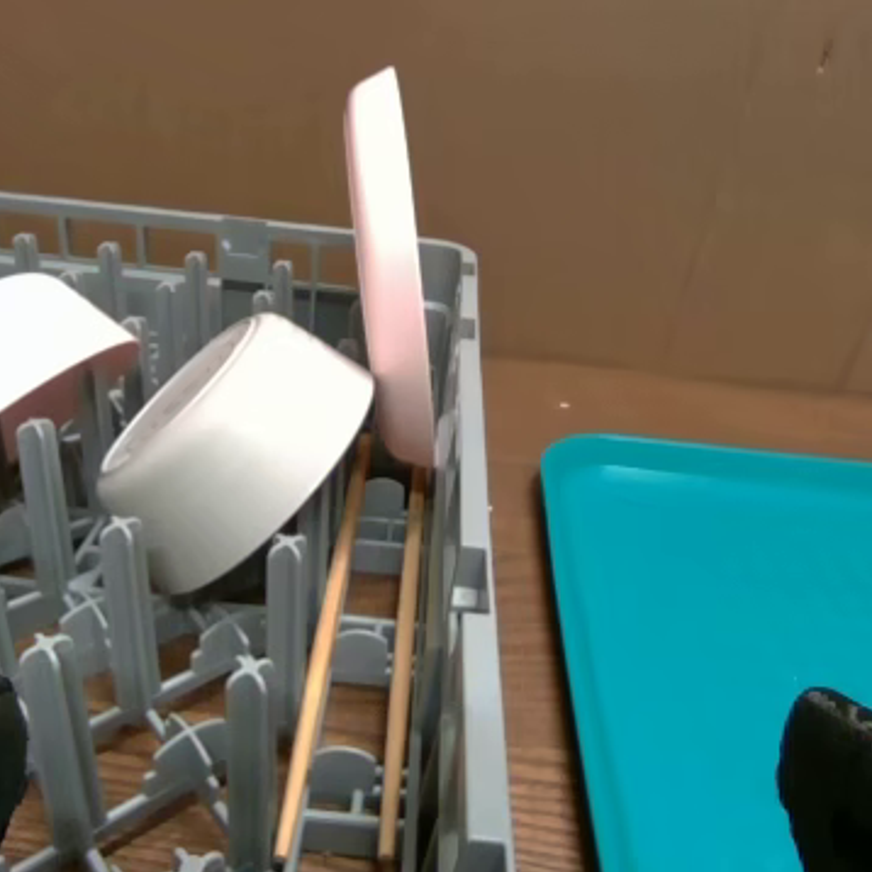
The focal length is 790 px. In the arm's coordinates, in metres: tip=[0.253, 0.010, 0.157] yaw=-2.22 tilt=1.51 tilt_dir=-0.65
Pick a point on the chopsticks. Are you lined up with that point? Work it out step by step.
Chopsticks: at (325, 639)
Spot straight below the gripper: below the picture
Gap right in the picture ≈ -0.017 m
Gap up in the picture ≈ 0.161 m
Picture right, in the arm's axes = (cos(yaw), sin(yaw)) = (cos(-2.22), sin(-2.22)) = (-0.605, -0.797)
Picture up, in the arm's axes = (-sin(yaw), cos(yaw)) = (0.797, -0.605)
Move = gap right * picture right + gap up * picture up = -0.017 * (-0.605, -0.797) + 0.161 * (0.797, -0.605) = (0.139, -0.084) m
Goal = tip + move = (0.253, 0.010) + (0.139, -0.084) = (0.392, -0.074) m
Length of the move = sqrt(0.139^2 + (-0.084)^2) = 0.162 m
Lined up (within 0.02 m)? 0.162 >= 0.02, so no
